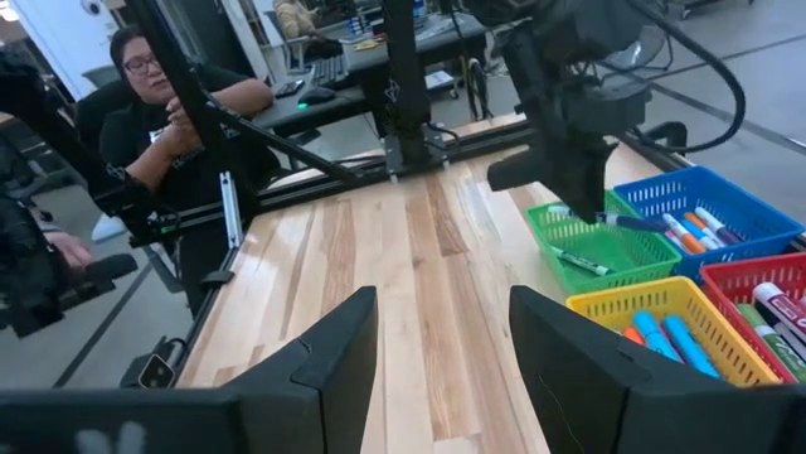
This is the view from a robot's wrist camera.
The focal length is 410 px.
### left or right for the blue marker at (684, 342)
Right.

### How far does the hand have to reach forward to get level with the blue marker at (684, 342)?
19.8 centimetres.

